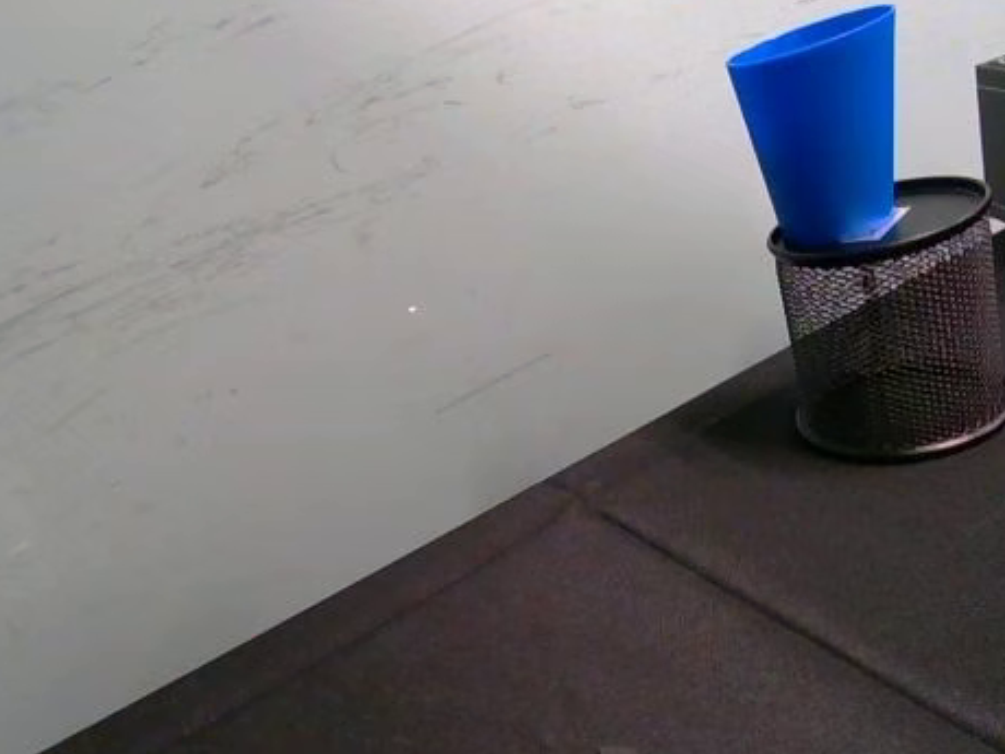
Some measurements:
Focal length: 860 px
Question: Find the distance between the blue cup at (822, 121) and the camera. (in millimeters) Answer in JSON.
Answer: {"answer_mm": 336}

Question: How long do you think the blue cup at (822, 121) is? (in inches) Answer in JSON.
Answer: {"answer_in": 3.7}

